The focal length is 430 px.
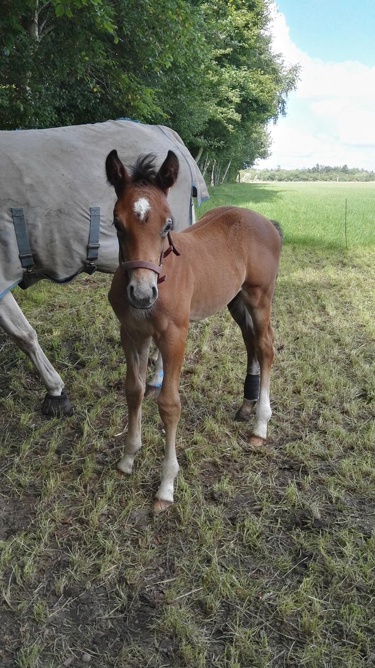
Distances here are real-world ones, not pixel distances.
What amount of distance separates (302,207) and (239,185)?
64.5ft

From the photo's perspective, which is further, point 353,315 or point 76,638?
point 353,315

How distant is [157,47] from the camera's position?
9.06 meters

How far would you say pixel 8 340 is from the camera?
442cm

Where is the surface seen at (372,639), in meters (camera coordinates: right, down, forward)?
(0.79, 1.31, 1.86)

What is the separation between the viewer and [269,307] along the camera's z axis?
130 inches

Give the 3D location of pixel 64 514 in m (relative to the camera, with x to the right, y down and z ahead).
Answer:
(-0.72, 1.06, 2.54)

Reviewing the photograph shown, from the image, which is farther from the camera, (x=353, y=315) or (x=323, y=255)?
(x=323, y=255)

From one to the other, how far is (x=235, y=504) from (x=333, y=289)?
4.92 metres

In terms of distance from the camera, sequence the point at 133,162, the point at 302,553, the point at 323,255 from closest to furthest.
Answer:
the point at 302,553 < the point at 133,162 < the point at 323,255

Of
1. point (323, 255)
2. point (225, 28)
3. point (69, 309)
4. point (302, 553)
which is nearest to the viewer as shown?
point (302, 553)

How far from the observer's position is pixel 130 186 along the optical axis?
211 cm

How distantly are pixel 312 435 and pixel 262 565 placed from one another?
1.26 metres

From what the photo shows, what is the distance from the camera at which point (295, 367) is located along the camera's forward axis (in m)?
4.29

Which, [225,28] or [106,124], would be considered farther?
[225,28]

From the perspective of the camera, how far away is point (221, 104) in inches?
1005

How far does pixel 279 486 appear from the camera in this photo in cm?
280

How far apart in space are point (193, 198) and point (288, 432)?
241 cm

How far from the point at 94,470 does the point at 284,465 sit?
4.27 ft

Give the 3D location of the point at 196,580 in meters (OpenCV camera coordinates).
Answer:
(0.04, 1.22, 2.14)

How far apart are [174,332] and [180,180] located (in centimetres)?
195

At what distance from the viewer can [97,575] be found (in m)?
2.16

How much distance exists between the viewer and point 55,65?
864 cm
